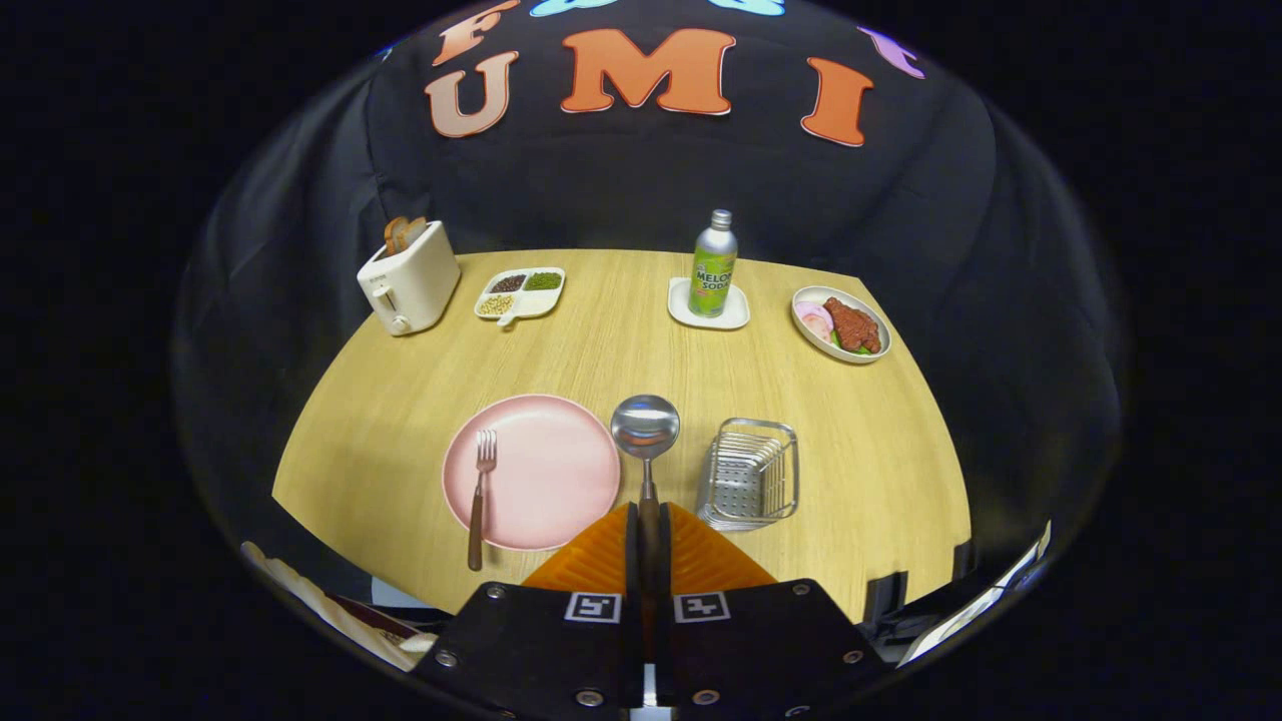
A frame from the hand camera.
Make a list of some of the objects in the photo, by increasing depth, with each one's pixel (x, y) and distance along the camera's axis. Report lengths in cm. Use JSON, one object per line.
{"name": "metal wire basket", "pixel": [750, 476], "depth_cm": 31.8}
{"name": "pink plate", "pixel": [556, 473], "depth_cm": 33.1}
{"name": "fork with brown handle", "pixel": [487, 439], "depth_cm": 35.1}
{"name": "green soda bottle", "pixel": [715, 252], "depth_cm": 40.9}
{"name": "white toaster", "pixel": [410, 289], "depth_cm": 41.8}
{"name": "white divided dish", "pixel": [736, 312], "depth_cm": 51.6}
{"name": "white divided dish", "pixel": [528, 303], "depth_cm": 51.7}

